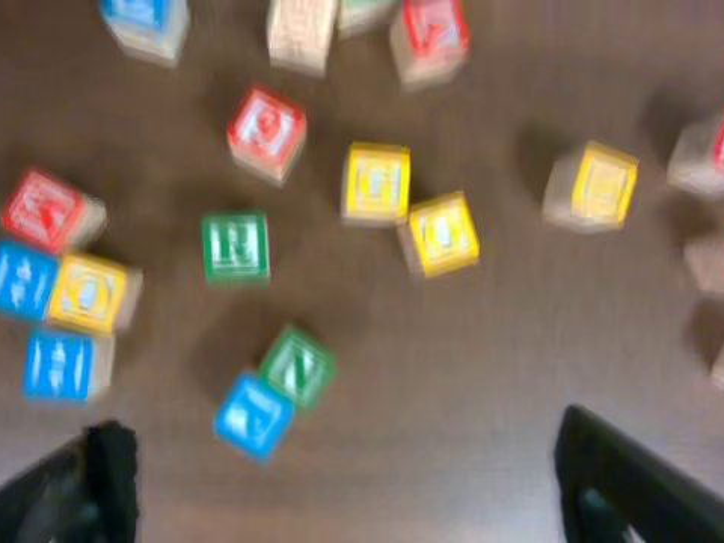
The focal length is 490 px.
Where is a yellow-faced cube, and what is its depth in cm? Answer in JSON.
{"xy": [377, 165], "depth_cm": 24.5}
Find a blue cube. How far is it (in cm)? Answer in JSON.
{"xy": [254, 421], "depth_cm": 23.9}
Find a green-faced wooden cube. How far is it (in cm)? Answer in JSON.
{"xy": [296, 371], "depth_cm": 24.1}
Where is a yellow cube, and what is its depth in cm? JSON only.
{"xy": [92, 278], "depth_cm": 23.4}
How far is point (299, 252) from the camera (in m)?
0.27
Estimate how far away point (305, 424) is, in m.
0.27
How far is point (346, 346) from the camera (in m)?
0.27
